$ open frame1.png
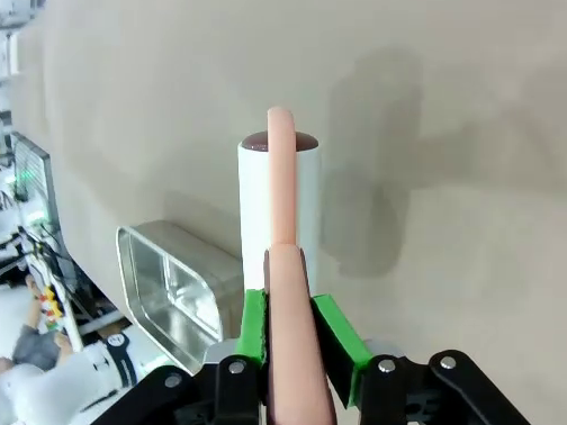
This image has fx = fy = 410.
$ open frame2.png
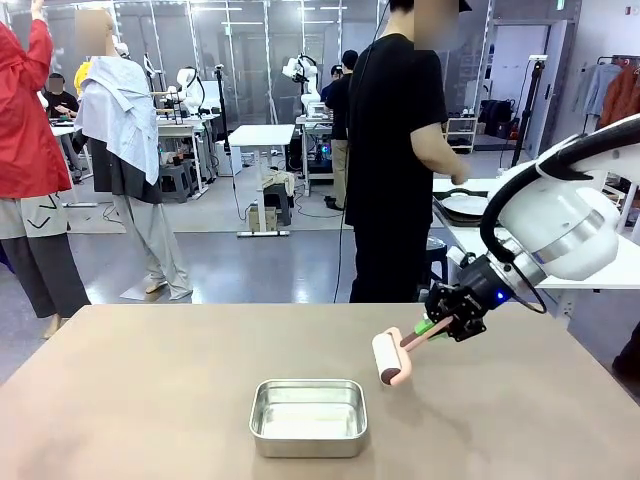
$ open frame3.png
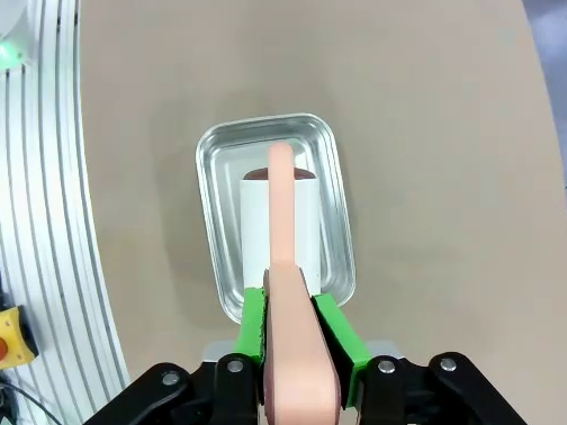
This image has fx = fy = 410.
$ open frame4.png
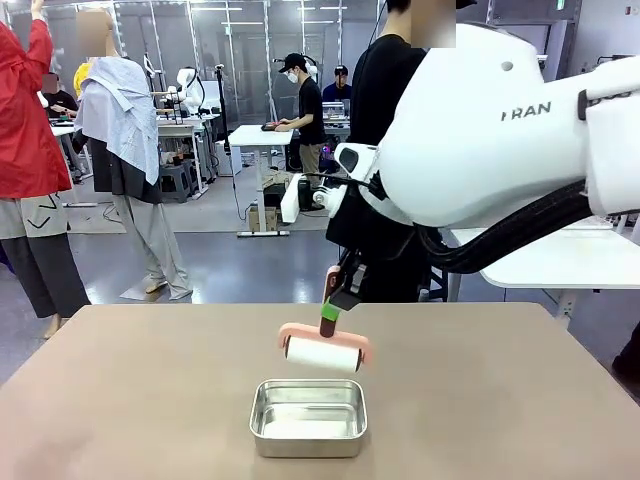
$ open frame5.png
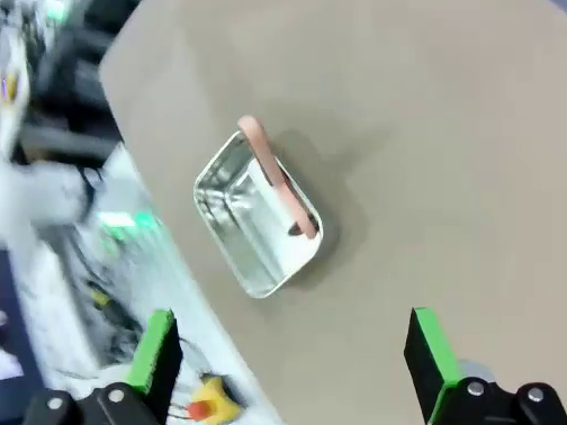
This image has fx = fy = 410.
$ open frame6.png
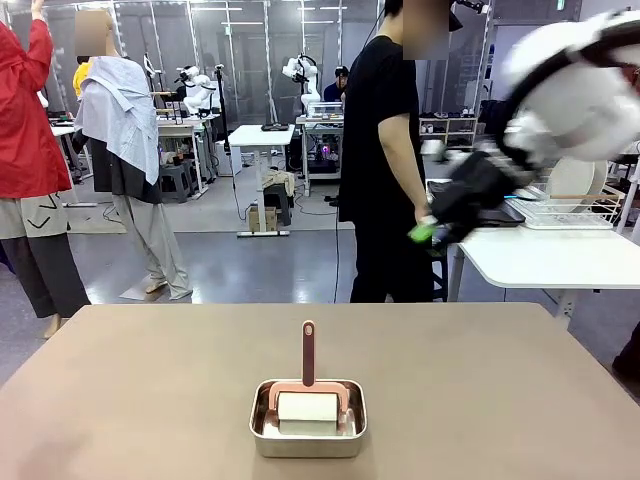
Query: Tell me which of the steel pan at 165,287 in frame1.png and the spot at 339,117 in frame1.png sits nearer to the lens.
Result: spot at 339,117 in frame1.png
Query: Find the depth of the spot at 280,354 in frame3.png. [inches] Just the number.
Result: 4.4
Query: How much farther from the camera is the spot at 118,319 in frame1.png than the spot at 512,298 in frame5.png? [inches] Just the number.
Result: 62.8
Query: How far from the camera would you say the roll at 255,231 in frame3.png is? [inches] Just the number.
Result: 7.9
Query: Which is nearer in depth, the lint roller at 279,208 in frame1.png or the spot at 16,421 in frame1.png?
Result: lint roller at 279,208 in frame1.png
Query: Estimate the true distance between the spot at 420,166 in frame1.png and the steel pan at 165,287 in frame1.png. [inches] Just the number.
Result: 13.7
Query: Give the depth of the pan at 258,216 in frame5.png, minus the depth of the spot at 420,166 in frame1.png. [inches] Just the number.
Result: 12.3
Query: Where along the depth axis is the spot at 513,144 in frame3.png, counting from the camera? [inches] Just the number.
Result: 18.2
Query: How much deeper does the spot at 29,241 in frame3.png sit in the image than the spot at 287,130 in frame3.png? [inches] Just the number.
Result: 4.9
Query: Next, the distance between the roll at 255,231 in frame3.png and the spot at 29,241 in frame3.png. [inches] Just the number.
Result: 18.7
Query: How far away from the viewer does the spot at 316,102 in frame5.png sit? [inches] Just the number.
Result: 19.5
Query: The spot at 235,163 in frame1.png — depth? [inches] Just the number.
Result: 13.2
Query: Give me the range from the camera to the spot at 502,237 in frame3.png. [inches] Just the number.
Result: 18.0
